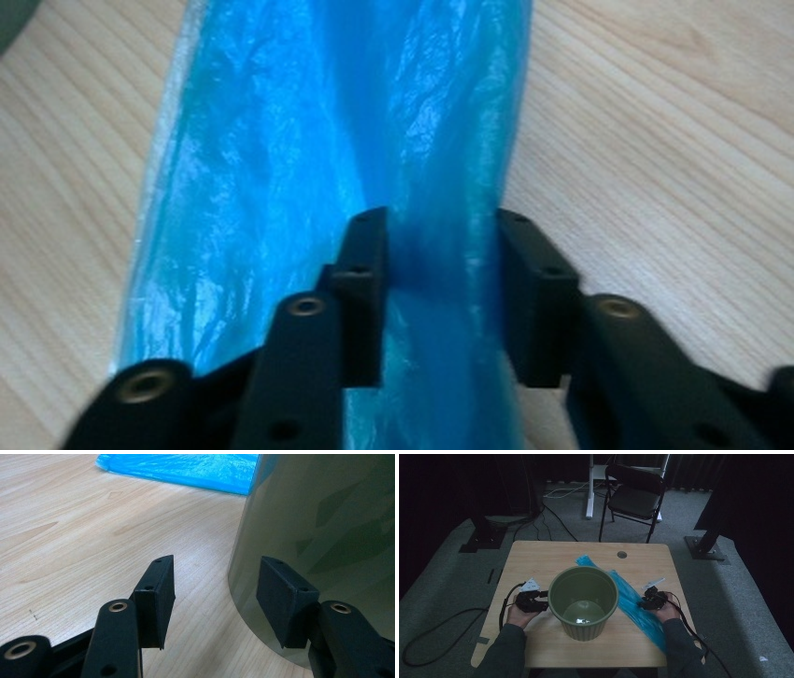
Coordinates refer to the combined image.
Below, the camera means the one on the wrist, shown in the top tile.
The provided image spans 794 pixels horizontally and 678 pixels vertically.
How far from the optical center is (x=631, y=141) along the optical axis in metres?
0.120

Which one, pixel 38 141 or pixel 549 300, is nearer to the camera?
pixel 549 300

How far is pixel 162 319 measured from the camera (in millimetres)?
93

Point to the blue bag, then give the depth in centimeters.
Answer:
[328,169], 10.6 centimeters

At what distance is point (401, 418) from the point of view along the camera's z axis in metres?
0.089

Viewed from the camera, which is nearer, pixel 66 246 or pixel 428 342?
pixel 428 342

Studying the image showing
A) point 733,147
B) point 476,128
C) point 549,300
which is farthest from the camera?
point 733,147

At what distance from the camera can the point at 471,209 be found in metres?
0.093

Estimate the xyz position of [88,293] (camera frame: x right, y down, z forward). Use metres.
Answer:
(-0.085, 0.019, 0.112)

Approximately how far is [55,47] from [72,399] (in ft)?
0.362

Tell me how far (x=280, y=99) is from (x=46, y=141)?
7.8 cm

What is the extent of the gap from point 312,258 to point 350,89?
4.7 centimetres

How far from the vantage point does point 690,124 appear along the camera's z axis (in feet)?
0.398

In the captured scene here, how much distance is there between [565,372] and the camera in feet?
0.247

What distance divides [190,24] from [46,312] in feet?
0.316

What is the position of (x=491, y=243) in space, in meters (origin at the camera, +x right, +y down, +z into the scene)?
(0.021, 0.004, 0.090)

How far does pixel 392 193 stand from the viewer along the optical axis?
10.1 cm

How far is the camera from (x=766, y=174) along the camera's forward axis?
117mm
